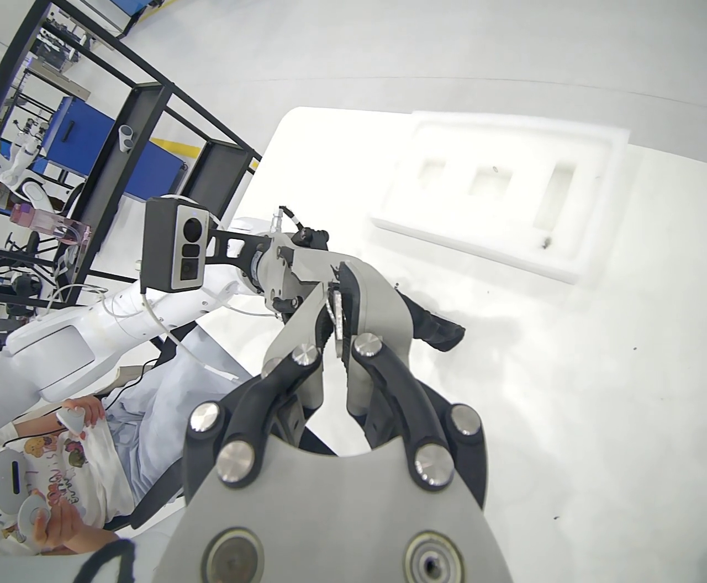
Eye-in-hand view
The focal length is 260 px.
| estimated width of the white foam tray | 11.7 in |
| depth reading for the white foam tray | 12.2 in |
